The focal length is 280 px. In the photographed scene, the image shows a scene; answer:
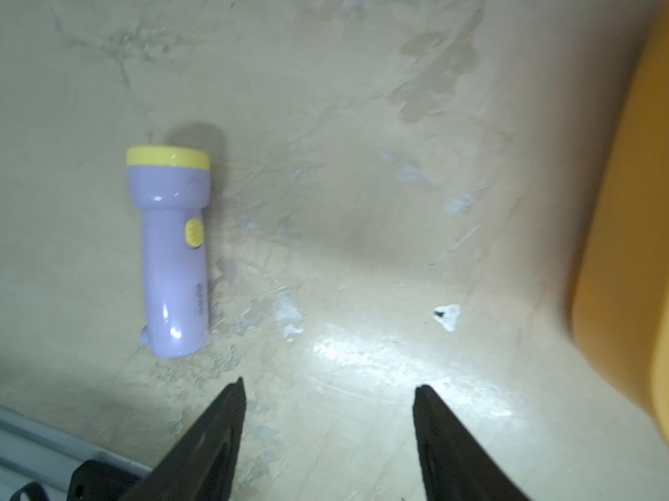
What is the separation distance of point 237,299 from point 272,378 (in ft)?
0.194

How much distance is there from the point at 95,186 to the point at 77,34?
4.06 inches

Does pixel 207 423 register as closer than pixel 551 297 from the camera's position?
Yes

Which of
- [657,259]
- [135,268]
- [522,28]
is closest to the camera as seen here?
[657,259]

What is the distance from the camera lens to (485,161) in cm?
17.9

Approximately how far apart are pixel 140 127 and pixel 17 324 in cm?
17.7

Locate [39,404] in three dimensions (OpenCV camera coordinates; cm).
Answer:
(-23.3, 11.4, 22.3)

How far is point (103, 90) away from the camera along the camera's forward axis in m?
0.198

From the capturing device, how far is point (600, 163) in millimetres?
172

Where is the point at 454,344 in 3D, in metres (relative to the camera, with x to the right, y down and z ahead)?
(0.080, 0.059, 0.190)

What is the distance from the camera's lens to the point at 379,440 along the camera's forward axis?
200mm

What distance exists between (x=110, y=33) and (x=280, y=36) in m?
0.125

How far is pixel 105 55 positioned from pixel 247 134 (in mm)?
118

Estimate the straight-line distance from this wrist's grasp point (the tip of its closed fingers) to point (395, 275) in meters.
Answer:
0.107

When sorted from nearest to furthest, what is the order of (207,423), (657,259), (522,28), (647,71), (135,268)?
1. (207,423)
2. (657,259)
3. (647,71)
4. (522,28)
5. (135,268)

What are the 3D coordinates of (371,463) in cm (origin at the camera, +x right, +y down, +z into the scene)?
(2.6, 14.1, 20.2)

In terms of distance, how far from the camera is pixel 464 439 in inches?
2.73

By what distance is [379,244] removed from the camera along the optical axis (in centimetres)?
18.9

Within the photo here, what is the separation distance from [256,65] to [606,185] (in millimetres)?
222

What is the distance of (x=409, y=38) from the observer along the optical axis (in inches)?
6.95

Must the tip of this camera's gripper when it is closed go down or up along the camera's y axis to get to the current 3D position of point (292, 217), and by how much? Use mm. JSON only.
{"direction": "up", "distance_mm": 70}

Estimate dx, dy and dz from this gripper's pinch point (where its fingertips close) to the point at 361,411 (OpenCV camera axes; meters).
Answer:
(0.020, 0.058, 0.103)

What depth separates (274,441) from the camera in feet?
0.679

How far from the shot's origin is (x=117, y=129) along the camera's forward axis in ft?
0.655

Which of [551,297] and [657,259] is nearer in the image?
[657,259]

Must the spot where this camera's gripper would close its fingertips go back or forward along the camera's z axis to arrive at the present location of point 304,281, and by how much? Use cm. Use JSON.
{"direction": "forward", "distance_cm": 9.9}

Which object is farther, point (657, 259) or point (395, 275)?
point (395, 275)
